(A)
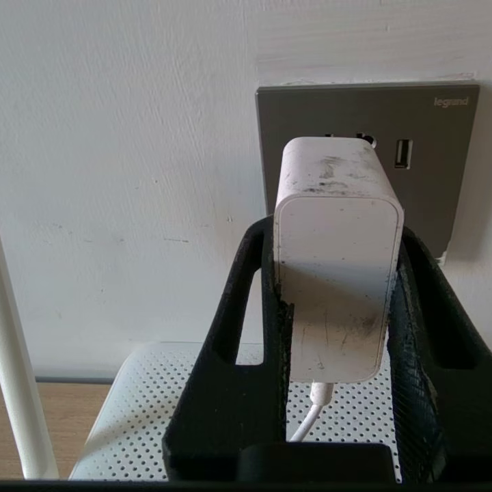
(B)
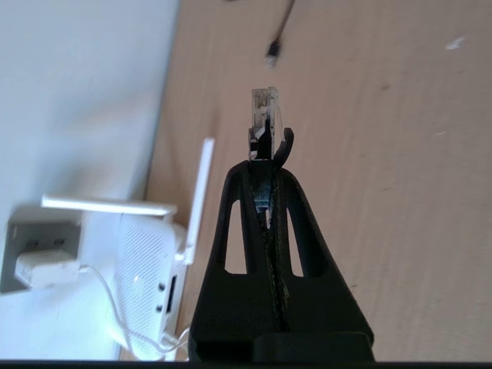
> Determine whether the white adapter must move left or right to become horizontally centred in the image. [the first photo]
left
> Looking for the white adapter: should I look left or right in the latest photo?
left
